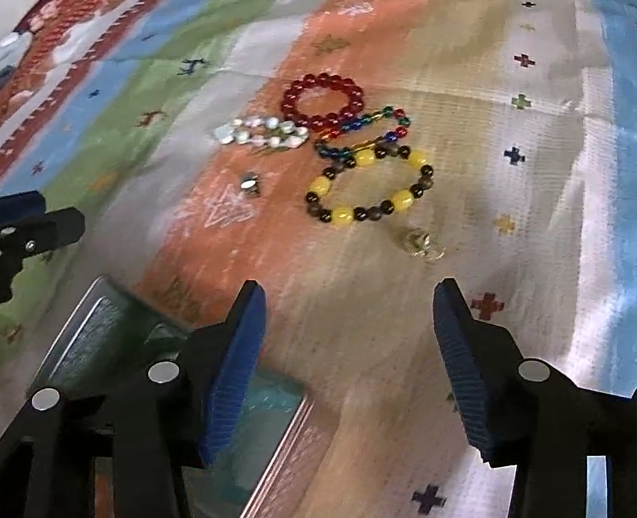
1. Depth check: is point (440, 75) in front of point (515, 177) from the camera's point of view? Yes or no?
No.
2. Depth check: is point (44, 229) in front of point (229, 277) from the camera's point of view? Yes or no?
Yes.
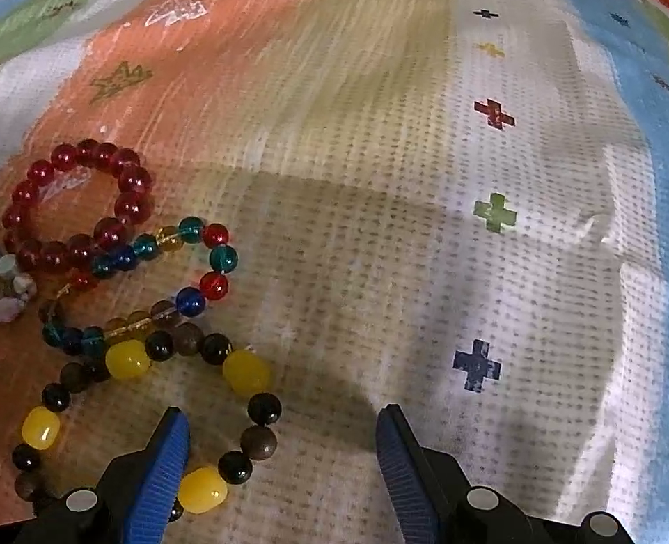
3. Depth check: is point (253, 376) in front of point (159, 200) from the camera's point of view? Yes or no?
Yes.
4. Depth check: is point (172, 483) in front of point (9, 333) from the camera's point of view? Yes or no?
Yes.
